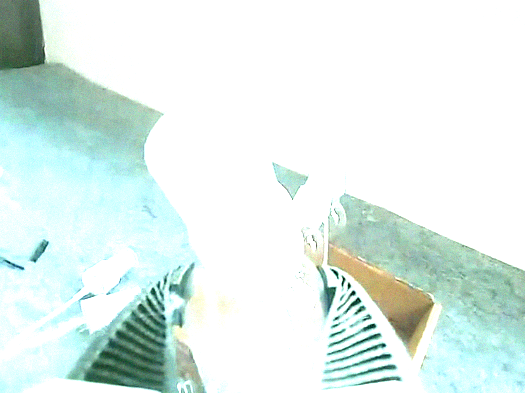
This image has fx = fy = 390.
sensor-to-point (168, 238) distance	36.9 cm
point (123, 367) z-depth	8.2 cm
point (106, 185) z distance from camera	42.2 cm
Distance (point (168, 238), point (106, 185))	10.8 cm
